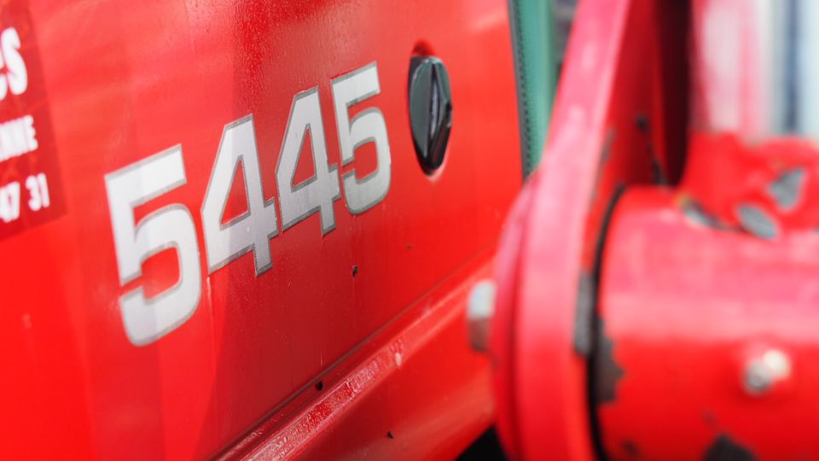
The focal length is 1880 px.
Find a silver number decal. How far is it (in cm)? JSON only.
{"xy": [151, 243], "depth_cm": 95.5}
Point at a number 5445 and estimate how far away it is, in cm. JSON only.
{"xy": [258, 208], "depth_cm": 104.8}
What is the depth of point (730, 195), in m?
0.809
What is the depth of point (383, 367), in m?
1.254
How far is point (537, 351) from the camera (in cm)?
75.7
